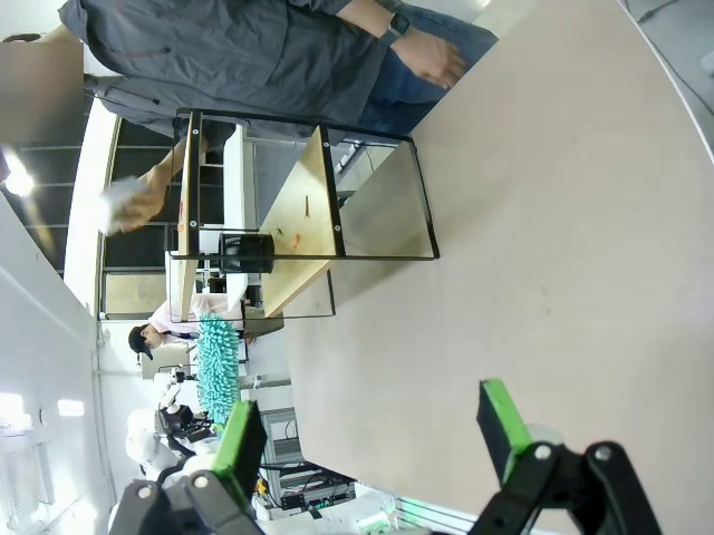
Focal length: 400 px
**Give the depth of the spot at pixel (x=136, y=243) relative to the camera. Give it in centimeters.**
Approximately 539.8 centimeters

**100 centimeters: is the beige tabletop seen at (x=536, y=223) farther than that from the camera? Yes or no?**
No

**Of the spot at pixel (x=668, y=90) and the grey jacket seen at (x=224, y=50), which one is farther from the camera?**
The grey jacket seen at (x=224, y=50)

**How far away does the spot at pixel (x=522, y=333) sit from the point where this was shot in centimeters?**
Approximately 43.0 centimeters

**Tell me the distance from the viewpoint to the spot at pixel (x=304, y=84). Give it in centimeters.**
Approximately 68.0 centimeters

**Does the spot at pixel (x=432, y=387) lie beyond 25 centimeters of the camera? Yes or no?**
Yes

